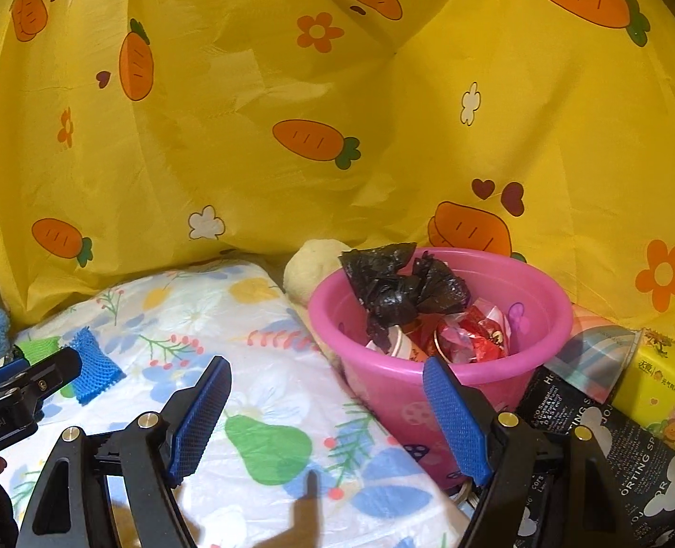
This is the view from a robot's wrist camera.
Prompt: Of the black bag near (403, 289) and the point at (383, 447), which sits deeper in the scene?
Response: black bag near (403, 289)

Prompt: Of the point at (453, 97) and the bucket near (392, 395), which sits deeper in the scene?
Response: point at (453, 97)

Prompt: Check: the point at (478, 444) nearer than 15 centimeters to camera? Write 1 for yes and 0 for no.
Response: 1

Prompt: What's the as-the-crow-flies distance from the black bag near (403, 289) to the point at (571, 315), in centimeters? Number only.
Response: 15.9

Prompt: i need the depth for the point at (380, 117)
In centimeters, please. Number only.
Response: 50.9

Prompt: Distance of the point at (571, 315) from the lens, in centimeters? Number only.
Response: 17.5

